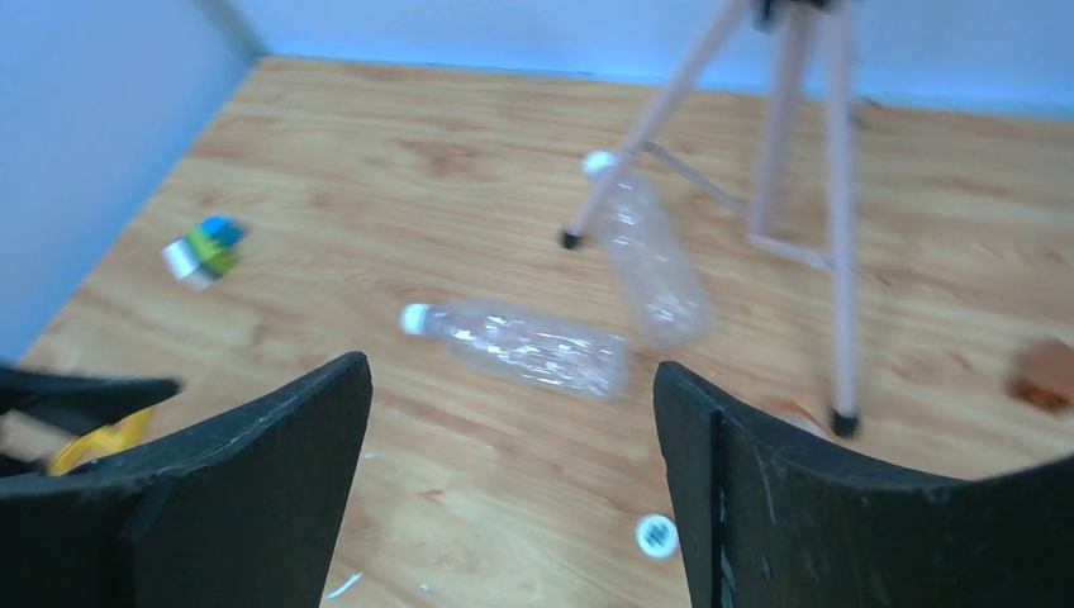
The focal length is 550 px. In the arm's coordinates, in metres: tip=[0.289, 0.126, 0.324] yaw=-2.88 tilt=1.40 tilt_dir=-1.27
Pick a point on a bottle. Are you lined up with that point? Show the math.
Bottle: at (523, 345)
Going straight down, the gripper lands at: (620, 522)
Gap right in the image ≈ -0.064 m
Gap up in the image ≈ 0.131 m
Image right, in the arm's axes = (cos(yaw), sin(yaw)) = (cos(-2.88), sin(-2.88)) = (-0.966, -0.259)
Image up, in the arm's axes = (-sin(yaw), cos(yaw)) = (0.259, -0.966)
Move = gap right × image right + gap up × image up = -0.064 × (-0.966, -0.259) + 0.131 × (0.259, -0.966) = (0.096, -0.110) m
New position = tip + move = (0.289, 0.126) + (0.096, -0.110) = (0.385, 0.016) m
Length of the move = √(0.096² + (-0.110)²) = 0.146 m
Lined up (within 0.02 m)? 0.146 ≥ 0.02, so no
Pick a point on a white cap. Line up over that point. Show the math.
White cap: at (657, 532)
Going straight down, the gripper lands at: (620, 522)
Gap right in the image ≈ 0.027 m
Gap up in the image ≈ -0.009 m
Image right, in the arm's axes = (cos(yaw), sin(yaw)) = (cos(-2.88), sin(-2.88)) = (-0.966, -0.259)
Image up, in the arm's axes = (-sin(yaw), cos(yaw)) = (0.259, -0.966)
Move = gap right × image right + gap up × image up = 0.027 × (-0.966, -0.259) + (-0.009) × (0.259, -0.966) = (-0.028, 0.002) m
New position = tip + move = (0.289, 0.126) + (-0.028, 0.002) = (0.261, 0.128) m
Length of the move = √((-0.028)² + 0.002²) = 0.028 m
Lined up before the move (within 0.02 m)? 0.028 ≥ 0.02, so no
